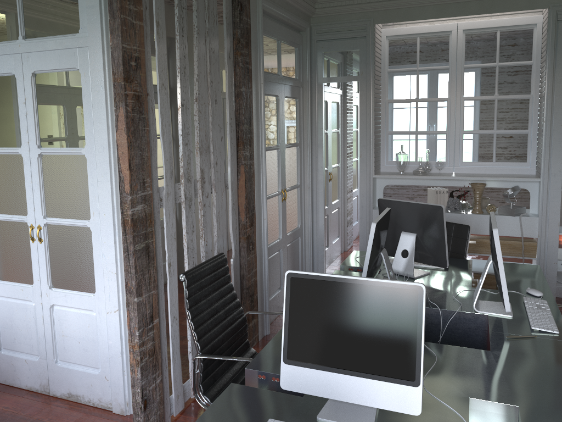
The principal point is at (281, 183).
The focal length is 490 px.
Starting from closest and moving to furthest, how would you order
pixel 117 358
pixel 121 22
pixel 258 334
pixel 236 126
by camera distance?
pixel 121 22, pixel 117 358, pixel 236 126, pixel 258 334

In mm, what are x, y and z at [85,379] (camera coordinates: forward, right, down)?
(3034, -1218, 1220)

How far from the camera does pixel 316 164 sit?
5038 mm

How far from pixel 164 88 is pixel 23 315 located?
5.91 feet

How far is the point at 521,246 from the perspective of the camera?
4.42m

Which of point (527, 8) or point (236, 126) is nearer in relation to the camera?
point (236, 126)

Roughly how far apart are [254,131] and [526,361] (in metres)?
2.38

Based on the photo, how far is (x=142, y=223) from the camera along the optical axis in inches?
97.9

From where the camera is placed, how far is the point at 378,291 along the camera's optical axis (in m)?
1.61

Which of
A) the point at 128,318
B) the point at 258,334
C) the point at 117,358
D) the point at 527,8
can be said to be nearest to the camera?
the point at 128,318

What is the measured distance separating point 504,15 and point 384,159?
176cm

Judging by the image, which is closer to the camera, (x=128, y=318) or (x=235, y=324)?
(x=128, y=318)

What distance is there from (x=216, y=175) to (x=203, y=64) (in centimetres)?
73

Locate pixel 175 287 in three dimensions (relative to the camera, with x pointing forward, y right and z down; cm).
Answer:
(286, -62, 61)

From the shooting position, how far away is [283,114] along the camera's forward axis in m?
4.39

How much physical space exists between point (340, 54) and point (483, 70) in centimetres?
138

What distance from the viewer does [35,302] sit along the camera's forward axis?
311 cm

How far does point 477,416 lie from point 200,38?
2481 millimetres

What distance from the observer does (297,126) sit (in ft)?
15.7

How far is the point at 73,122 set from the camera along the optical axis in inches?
112

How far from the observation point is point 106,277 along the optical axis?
286 centimetres

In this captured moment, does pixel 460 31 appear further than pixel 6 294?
Yes

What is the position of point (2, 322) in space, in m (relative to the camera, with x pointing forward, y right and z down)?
(3.27, -1.88, 0.93)
